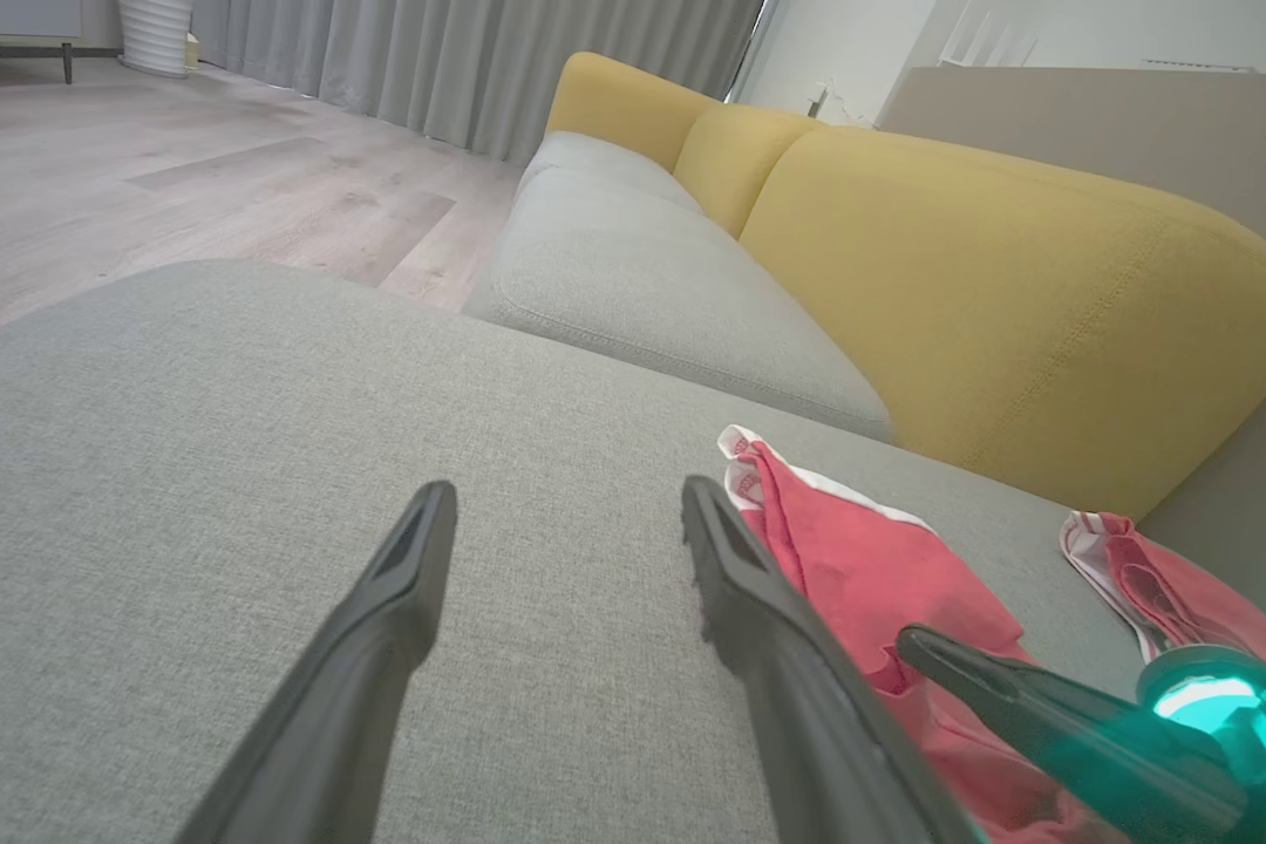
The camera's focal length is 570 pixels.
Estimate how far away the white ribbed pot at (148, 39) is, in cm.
251.9
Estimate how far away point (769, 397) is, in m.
0.672
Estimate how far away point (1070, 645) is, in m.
0.316
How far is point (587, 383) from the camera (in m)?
0.417
